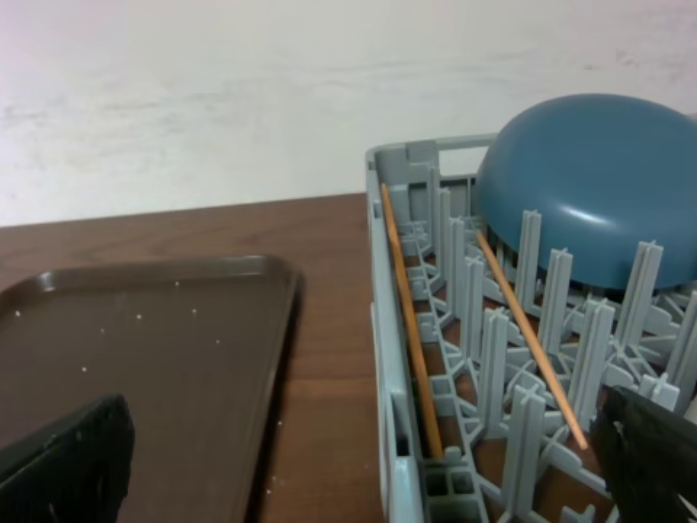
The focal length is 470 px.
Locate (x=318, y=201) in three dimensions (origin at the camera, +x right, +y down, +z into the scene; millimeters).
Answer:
(-38, -78, 610)

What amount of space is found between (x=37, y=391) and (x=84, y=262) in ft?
0.700

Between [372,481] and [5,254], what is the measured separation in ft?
1.784

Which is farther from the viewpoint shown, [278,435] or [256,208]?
[256,208]

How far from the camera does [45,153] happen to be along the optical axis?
23.57 inches

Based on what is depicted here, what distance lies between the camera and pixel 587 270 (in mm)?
325

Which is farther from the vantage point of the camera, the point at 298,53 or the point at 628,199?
the point at 298,53

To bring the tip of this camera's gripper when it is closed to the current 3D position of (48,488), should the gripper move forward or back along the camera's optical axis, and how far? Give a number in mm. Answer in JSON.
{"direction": "back", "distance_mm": 24}

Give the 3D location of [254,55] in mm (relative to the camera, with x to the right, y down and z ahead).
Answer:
(-107, -236, 539)

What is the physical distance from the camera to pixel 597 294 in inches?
13.35

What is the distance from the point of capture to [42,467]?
0.070 meters

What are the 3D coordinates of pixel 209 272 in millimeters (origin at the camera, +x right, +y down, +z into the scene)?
(-138, 11, 474)

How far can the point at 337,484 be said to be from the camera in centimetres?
26.4

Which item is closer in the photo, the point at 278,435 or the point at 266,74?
the point at 278,435

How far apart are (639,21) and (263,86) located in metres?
0.432

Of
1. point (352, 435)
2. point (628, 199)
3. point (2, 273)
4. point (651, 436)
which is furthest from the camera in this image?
point (2, 273)

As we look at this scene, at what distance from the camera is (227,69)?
0.547m

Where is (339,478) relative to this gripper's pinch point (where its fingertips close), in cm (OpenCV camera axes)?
(-0.7, 8.9, 17.2)

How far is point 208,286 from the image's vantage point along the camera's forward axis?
1.495 ft

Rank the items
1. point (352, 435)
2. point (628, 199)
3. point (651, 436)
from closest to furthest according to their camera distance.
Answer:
point (651, 436) < point (352, 435) < point (628, 199)

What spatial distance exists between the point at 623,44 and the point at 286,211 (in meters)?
0.438

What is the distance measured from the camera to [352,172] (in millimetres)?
609

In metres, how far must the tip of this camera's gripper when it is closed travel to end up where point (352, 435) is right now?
0.209

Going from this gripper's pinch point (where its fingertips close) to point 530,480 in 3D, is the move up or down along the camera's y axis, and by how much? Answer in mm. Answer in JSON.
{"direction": "down", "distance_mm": 69}

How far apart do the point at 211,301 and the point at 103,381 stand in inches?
4.39

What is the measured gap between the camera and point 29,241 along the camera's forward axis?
23.51 inches

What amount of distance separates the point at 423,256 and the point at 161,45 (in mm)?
383
